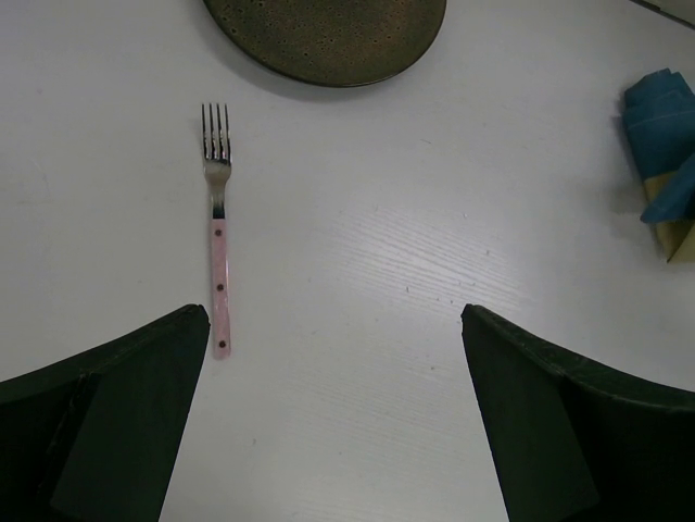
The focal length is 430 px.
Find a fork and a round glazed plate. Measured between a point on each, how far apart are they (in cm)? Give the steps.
Fork: pixel (215, 141), depth: about 37.2 cm
Round glazed plate: pixel (321, 42), depth: about 40.2 cm
Gap across the image: about 13.8 cm
Depth gap = 40.2 - 37.2 = 3.0 cm
Distance = sqrt(gap across the image^2 + depth gap^2) = sqrt(13.8^2 + 3.0^2) = 14.1 cm
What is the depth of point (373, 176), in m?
0.395
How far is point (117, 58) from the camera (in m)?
0.370
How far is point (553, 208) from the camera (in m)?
0.425
